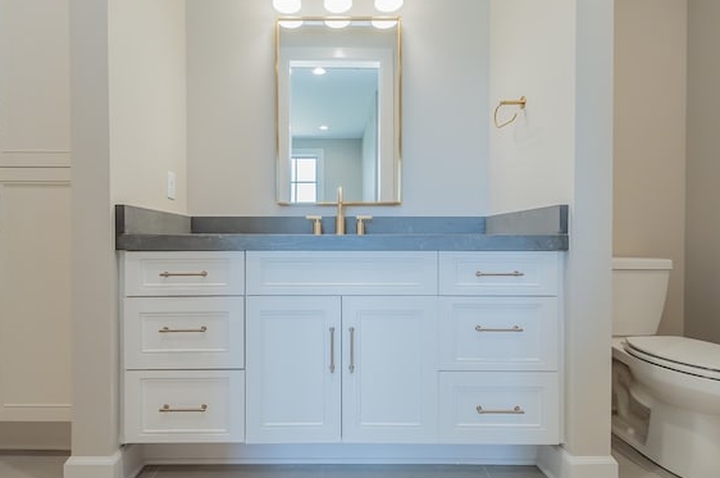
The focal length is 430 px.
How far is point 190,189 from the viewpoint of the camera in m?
1.99

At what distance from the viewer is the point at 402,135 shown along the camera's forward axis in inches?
80.7

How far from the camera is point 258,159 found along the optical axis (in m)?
2.02

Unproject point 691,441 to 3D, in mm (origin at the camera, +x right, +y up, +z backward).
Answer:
(1137, -698, -1528)

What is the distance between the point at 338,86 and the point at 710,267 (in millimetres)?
1901

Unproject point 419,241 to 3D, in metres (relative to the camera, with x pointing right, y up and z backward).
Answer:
(0.20, -0.01, -1.45)

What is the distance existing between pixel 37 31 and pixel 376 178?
148 centimetres

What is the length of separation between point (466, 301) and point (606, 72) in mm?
867

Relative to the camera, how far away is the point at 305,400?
1.44m

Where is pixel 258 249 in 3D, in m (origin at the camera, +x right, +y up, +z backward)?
(-0.34, -0.03, -1.43)

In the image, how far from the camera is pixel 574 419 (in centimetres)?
143

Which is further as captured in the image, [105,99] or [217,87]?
[217,87]

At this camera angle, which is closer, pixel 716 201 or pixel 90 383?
pixel 90 383

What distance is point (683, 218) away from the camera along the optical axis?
7.11 ft

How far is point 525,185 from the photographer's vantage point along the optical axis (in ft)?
5.68

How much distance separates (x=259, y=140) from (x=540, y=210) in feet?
4.12

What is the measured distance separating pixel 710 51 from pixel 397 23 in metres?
1.43

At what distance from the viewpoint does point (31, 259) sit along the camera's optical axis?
5.33 ft

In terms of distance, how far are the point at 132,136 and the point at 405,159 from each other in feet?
3.80

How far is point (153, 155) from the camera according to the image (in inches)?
65.4

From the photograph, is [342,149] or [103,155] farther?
[342,149]
